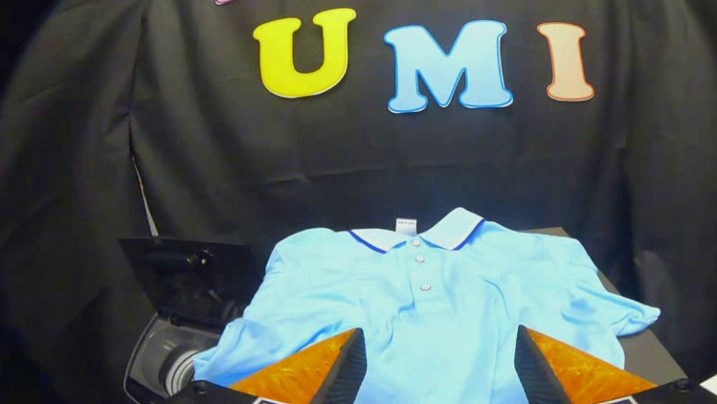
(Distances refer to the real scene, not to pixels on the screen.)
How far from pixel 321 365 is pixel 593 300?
235 mm

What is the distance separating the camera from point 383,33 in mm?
800

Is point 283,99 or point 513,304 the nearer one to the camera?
point 513,304

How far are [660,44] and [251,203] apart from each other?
1424mm

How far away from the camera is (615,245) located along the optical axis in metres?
0.825

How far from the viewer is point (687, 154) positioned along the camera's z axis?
485 mm

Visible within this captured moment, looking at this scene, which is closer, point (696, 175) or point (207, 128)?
point (696, 175)

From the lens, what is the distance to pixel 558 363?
0.088 metres

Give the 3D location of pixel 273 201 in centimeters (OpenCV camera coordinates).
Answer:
(-28.4, -0.3, 100.9)

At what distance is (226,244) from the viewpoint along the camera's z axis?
1.546ft

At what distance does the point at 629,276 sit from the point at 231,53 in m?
1.588

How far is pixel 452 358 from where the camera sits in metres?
0.191

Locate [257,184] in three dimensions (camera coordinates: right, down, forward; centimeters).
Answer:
(-33.7, -6.6, 99.4)

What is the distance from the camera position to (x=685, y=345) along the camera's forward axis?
0.443 metres

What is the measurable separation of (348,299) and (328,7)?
0.950 metres

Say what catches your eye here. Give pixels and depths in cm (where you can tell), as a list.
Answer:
- dark table (649, 352): 14.4 cm
- light blue polo shirt (438, 305): 25.1 cm
- washing machine (160, 357)

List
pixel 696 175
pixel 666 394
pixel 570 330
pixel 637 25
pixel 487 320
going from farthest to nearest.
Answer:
pixel 637 25 > pixel 696 175 > pixel 487 320 > pixel 570 330 > pixel 666 394

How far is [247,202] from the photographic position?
101.0 centimetres
